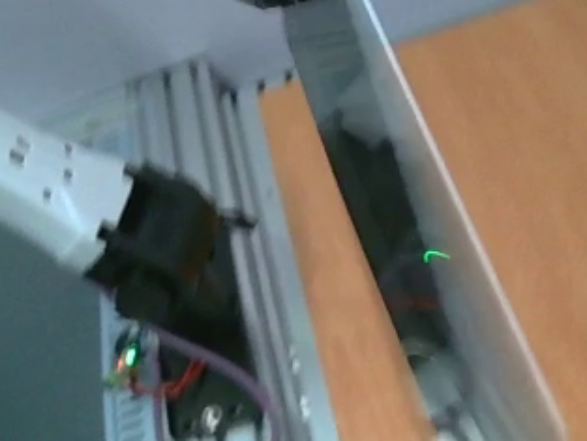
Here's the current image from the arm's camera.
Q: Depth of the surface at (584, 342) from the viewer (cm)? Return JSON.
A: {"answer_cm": 49.9}
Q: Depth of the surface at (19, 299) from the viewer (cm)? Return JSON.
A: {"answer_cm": 68.3}
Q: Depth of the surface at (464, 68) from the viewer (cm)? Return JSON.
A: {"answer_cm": 70.1}
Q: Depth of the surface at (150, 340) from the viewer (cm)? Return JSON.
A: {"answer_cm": 58.2}
